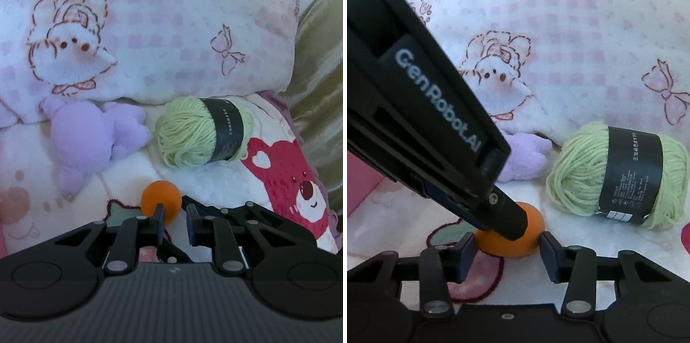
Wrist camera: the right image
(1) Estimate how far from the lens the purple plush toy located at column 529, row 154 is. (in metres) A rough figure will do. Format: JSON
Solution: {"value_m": 0.22}
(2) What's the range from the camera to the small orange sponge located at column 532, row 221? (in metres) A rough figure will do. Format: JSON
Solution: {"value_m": 0.15}
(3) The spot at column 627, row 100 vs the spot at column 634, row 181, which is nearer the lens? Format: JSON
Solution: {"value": "spot at column 634, row 181"}
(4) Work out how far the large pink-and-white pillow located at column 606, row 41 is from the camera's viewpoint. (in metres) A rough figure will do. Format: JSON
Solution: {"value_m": 0.24}
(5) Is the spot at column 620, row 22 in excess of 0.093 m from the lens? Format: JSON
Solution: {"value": true}
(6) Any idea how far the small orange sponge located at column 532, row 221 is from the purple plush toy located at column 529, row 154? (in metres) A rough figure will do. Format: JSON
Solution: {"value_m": 0.09}
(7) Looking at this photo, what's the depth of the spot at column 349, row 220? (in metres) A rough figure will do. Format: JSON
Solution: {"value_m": 0.19}
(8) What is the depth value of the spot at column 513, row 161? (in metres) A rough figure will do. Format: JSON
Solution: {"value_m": 0.22}
